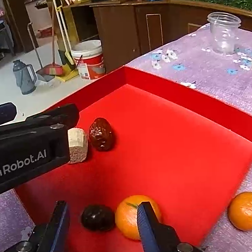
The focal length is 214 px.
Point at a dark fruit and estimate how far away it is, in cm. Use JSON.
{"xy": [97, 217], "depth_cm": 16.6}
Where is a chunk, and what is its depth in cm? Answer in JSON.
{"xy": [78, 145], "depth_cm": 22.4}
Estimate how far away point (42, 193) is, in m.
0.218
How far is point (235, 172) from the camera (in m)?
0.189
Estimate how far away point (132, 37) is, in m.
1.375
